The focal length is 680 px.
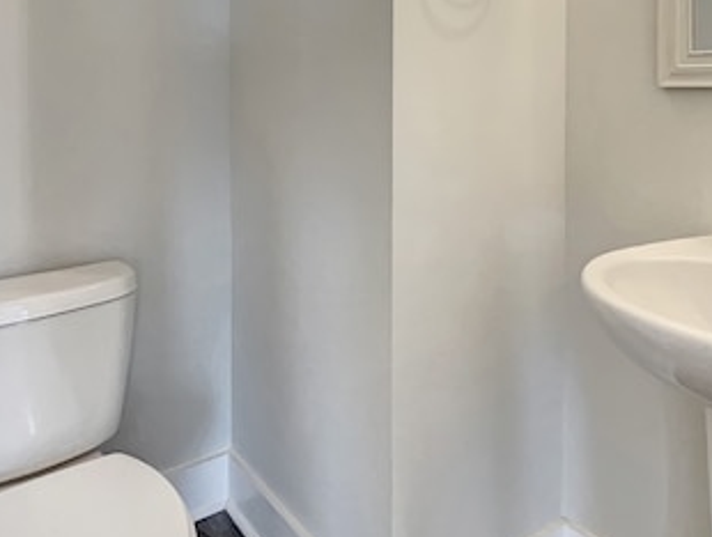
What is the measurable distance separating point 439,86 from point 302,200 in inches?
16.9

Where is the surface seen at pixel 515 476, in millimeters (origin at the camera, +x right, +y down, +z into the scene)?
(359, 452, 1554)

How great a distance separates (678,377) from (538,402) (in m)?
0.71

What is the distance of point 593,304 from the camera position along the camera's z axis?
39.3 inches

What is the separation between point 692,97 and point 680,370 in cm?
64

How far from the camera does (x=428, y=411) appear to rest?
1.36 metres

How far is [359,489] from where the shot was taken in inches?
56.4

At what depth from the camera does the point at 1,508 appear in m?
1.28

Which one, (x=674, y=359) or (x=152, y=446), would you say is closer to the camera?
(x=674, y=359)

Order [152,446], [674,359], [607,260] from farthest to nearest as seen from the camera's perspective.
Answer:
[152,446], [607,260], [674,359]

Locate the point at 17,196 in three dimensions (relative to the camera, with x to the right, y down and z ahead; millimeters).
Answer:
(-752, -170, 1554)

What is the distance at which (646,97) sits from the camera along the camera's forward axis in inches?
52.0

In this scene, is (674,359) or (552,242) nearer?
(674,359)

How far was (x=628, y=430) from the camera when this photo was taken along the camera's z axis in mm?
1491

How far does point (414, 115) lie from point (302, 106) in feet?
1.12

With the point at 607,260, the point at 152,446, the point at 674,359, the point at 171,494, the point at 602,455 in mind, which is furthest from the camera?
the point at 152,446

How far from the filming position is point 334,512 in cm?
154

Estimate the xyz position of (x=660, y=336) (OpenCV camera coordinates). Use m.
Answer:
(0.39, 0.08, 0.86)

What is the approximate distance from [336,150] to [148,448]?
101cm

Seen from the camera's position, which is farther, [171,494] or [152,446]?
[152,446]

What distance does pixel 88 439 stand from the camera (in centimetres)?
152

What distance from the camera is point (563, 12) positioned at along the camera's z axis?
4.74 ft

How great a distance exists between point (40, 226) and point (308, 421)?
0.76m
